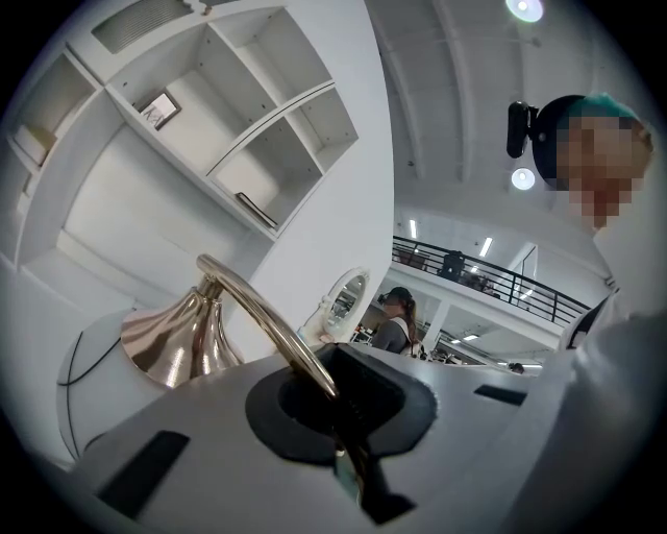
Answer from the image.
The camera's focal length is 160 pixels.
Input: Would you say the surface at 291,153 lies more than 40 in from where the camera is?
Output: nope
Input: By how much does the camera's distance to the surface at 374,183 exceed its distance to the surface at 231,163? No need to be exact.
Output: That's about 31 in.
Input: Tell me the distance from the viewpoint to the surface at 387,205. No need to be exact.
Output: The surface at 387,205 sits about 63 in away.
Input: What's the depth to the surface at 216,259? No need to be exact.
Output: About 23 in from the camera.
